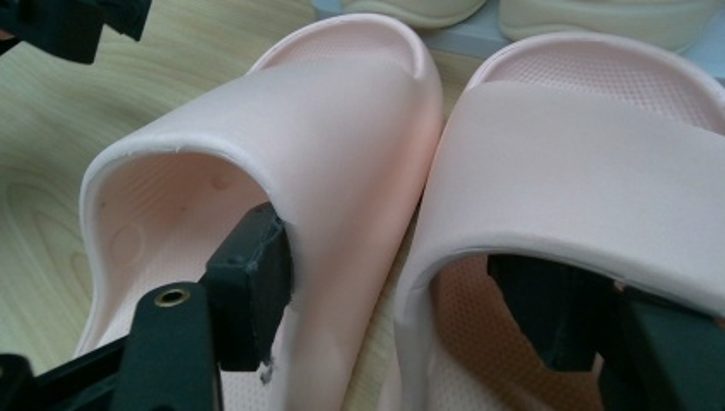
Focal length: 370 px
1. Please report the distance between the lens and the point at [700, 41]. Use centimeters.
16.0 cm.
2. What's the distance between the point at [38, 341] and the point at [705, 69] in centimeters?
31.1 cm.
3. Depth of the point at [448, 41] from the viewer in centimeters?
20.5 cm.
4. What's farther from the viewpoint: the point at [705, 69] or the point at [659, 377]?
The point at [705, 69].
